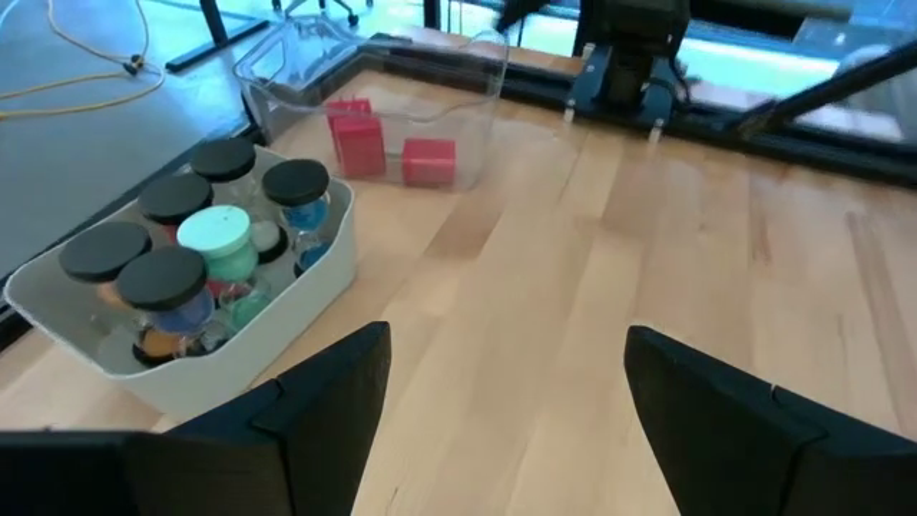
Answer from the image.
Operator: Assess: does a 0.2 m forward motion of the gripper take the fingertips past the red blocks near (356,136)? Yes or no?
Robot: no
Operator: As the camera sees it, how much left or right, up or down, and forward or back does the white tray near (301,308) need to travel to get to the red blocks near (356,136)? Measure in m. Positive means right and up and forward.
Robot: 0.014, 0.159, 0.114
